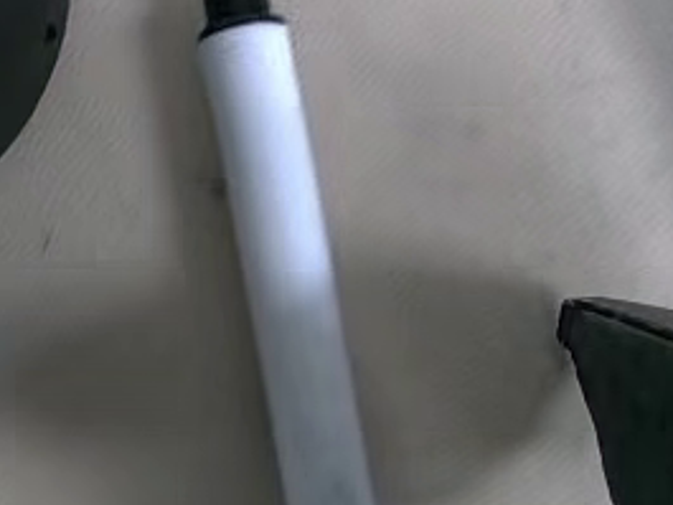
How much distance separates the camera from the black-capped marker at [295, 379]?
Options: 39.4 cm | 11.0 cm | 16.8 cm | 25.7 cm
11.0 cm

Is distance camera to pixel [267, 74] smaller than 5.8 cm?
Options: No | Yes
No

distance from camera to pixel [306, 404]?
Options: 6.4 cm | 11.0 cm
11.0 cm

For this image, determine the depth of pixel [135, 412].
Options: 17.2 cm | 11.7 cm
11.7 cm

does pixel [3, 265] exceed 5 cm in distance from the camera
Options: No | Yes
Yes

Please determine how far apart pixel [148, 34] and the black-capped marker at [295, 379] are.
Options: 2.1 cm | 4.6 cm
4.6 cm

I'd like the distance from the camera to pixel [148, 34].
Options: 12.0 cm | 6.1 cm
12.0 cm

